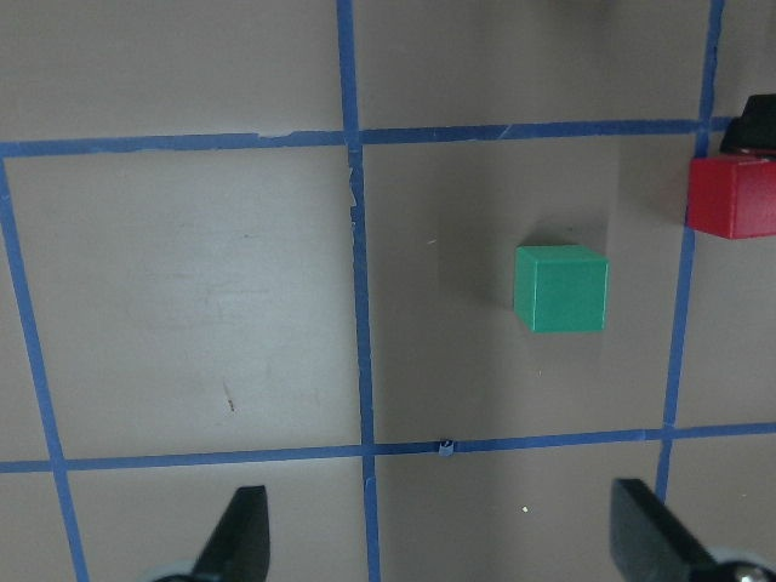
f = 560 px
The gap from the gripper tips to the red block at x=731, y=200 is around 30.5 cm.
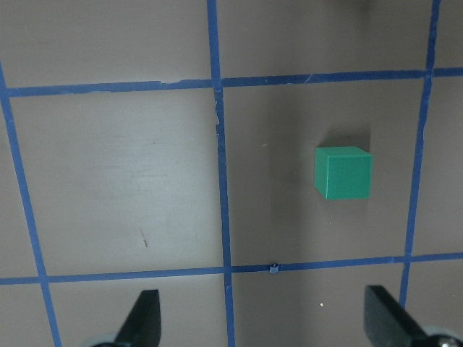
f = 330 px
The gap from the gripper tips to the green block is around 24.2 cm.
